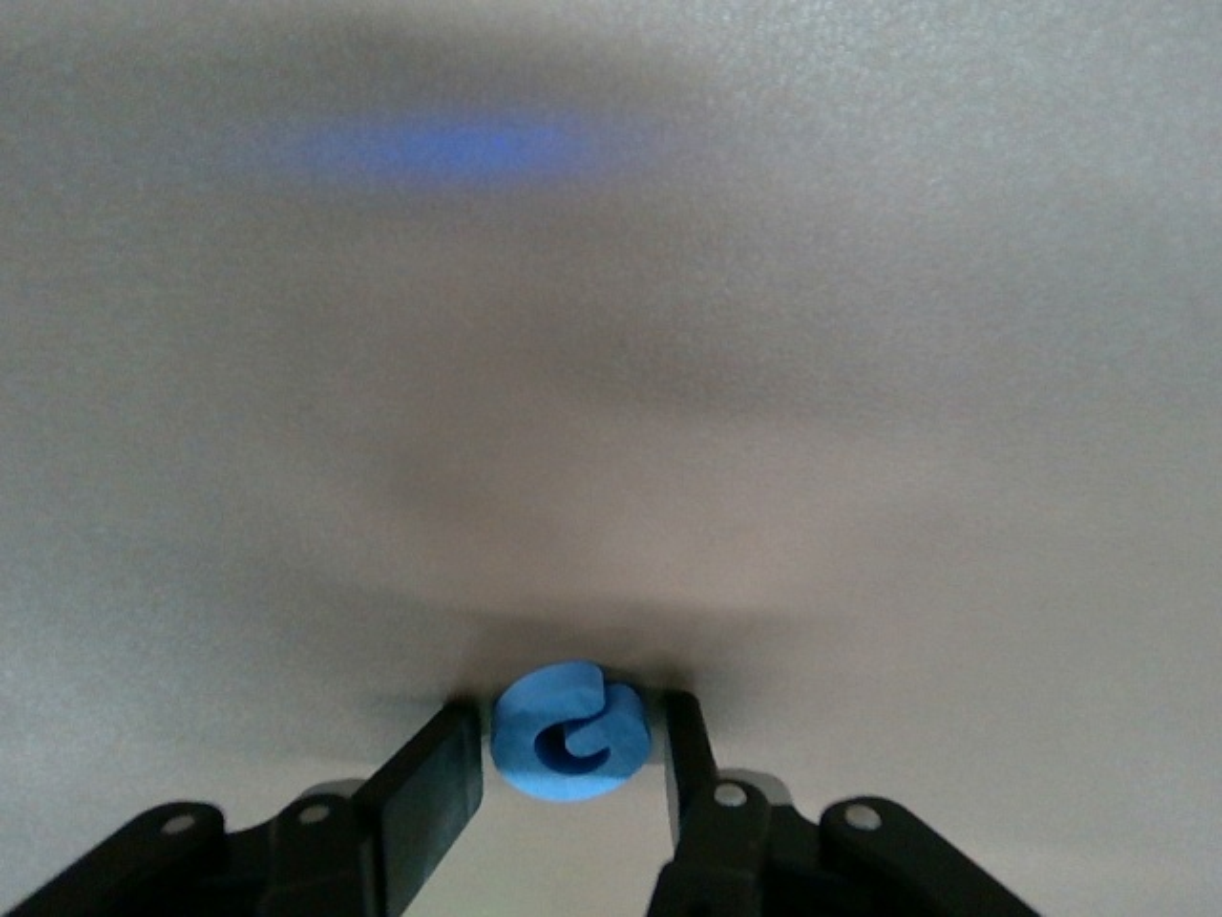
Is the breadth of the blue letter smaller than 20mm? No.
Please tell me the depth of the blue letter as seen from the camera. About 145mm.
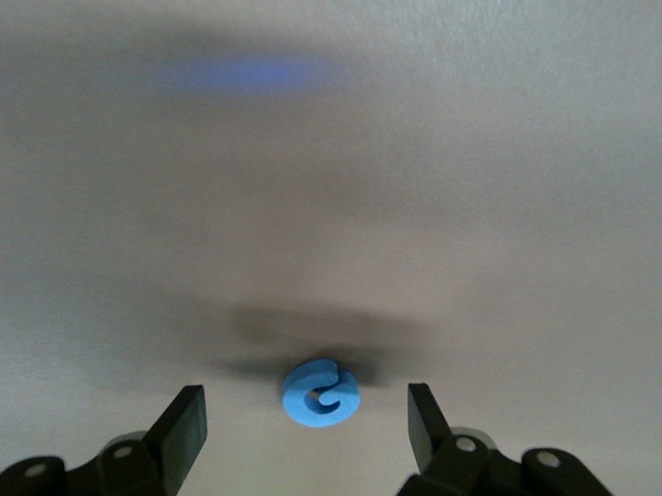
Is the breadth of the small blue letter smaller than 56mm? Yes.
Please tell me the depth of the small blue letter as seen from the camera. About 167mm.
